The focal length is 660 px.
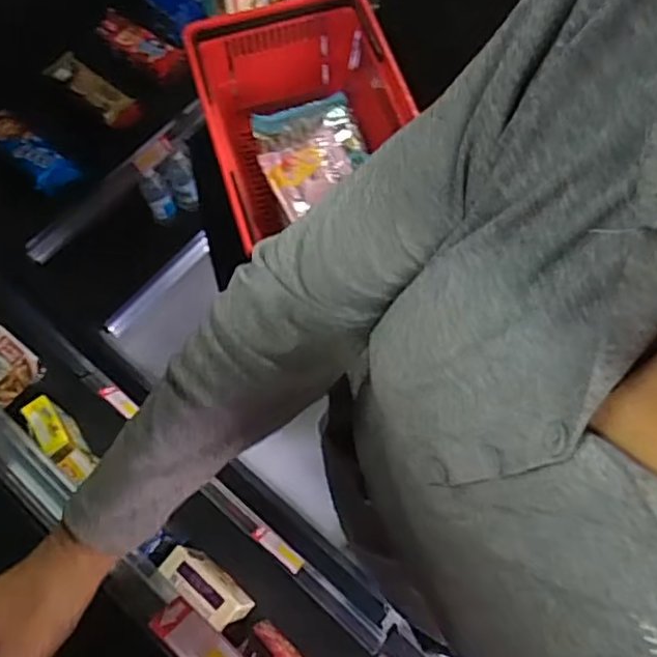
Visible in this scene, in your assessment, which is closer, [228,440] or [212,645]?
[228,440]

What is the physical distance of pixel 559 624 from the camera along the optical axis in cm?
29.5

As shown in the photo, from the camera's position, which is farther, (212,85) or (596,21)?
(212,85)

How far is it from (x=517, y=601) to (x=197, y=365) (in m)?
0.229

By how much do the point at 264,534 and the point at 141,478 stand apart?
0.710 metres

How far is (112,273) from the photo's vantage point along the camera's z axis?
1.606m

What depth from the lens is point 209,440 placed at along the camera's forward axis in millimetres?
427

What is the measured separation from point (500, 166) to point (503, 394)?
95 mm

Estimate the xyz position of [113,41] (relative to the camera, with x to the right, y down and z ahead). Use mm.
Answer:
(-450, -599, 1332)

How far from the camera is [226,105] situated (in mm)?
1224

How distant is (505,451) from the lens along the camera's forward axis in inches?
11.28

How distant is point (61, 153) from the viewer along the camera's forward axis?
1248 millimetres

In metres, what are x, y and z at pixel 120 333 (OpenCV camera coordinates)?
(-0.503, 0.010, 1.563)

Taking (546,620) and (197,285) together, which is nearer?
(546,620)

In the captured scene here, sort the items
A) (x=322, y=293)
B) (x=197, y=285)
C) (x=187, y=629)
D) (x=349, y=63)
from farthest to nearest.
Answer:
(x=197, y=285) → (x=349, y=63) → (x=187, y=629) → (x=322, y=293)

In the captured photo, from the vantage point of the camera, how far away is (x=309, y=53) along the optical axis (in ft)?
3.944

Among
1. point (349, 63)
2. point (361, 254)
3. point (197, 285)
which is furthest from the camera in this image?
point (197, 285)

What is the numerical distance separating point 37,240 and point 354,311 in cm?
104.0

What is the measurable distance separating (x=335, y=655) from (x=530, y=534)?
84.8 centimetres

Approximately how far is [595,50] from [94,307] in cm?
155.3

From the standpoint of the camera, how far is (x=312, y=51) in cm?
120.0

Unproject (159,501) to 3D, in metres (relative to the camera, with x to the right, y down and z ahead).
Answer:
(-0.110, 0.111, 0.423)

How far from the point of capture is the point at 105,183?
135.4cm
